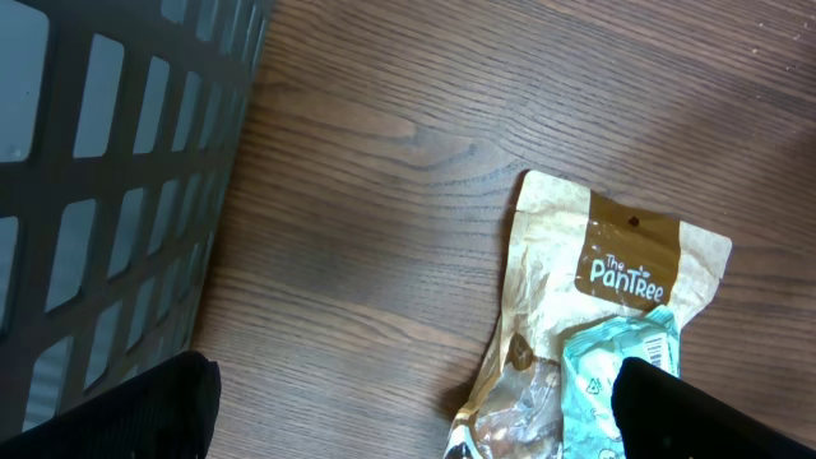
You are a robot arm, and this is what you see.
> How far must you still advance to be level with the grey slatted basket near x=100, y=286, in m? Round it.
Approximately 0.03 meters.
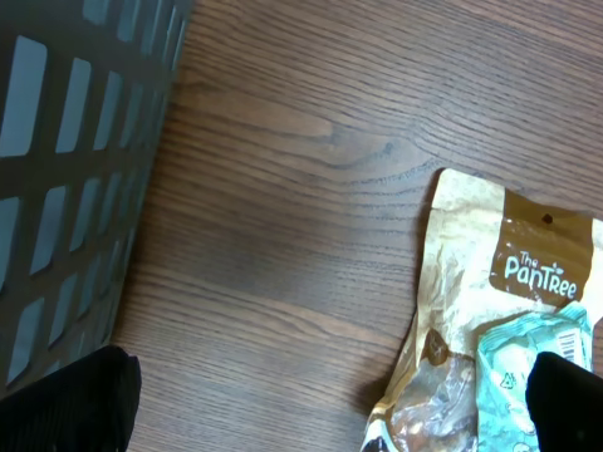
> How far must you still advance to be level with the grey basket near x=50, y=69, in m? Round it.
Approximately 0.04 meters.
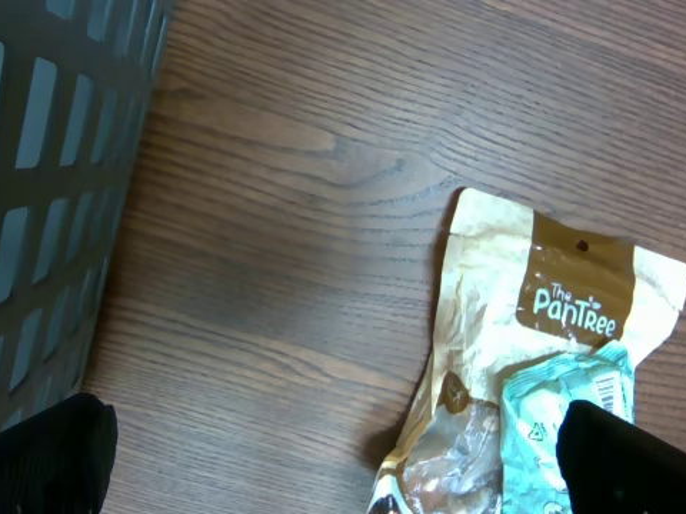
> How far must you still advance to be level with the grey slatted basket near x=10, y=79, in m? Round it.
Approximately 0.05 meters.
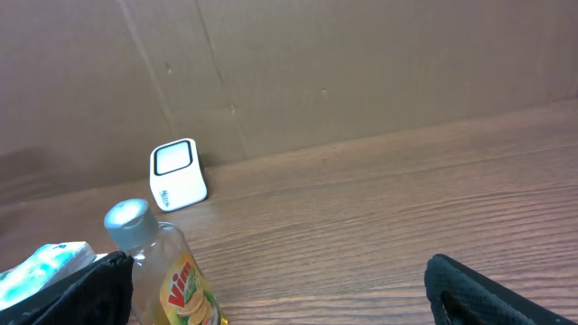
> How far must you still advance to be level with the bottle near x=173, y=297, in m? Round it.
Approximately 0.09 meters.
